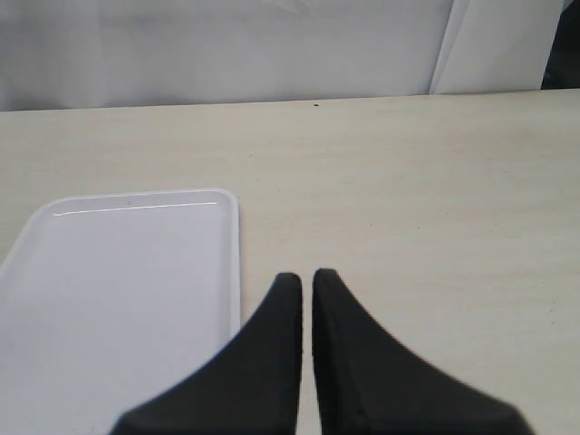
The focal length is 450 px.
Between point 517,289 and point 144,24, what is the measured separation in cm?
57.5

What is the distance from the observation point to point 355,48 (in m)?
0.68

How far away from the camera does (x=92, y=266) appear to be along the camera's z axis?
1.334 feet

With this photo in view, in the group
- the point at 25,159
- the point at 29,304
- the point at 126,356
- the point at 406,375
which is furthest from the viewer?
the point at 25,159

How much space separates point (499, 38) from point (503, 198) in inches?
12.47

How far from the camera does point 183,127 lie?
637mm

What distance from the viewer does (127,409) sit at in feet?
0.98

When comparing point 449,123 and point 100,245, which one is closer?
point 100,245

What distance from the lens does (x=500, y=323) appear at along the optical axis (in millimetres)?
354

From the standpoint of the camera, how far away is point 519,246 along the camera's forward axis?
1.401ft

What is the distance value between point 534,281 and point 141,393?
1.081ft

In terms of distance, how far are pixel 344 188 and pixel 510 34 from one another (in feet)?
1.30

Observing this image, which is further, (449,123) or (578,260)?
(449,123)

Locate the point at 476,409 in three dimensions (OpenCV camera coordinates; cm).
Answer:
(2.3, 2.5, 5.5)

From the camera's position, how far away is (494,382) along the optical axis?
0.31m

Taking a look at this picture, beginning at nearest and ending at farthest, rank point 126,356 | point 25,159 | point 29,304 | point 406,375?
point 406,375
point 126,356
point 29,304
point 25,159

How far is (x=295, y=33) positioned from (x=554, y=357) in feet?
1.72

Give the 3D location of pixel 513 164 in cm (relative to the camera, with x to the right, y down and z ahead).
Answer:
(27.6, -4.3, 55.4)

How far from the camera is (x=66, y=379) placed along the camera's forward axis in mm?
316

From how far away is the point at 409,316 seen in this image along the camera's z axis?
35.8 cm

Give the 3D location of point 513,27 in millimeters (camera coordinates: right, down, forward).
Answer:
(334, -256, 671)

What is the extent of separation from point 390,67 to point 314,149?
0.22 metres
